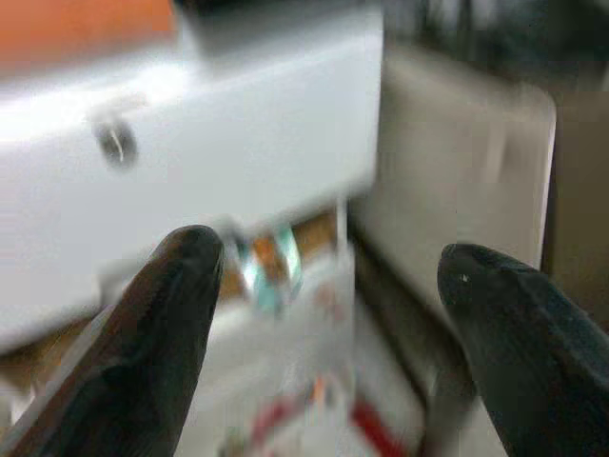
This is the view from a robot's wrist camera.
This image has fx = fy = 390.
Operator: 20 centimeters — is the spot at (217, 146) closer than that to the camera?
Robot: Nope.
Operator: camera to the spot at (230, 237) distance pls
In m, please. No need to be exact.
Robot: 0.36 meters.
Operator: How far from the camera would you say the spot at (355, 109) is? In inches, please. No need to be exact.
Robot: 13 inches.
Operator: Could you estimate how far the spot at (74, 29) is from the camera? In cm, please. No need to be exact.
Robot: 22 centimeters.
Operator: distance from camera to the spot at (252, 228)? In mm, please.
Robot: 369 millimeters.
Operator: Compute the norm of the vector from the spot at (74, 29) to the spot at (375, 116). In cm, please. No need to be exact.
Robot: 24 centimeters.
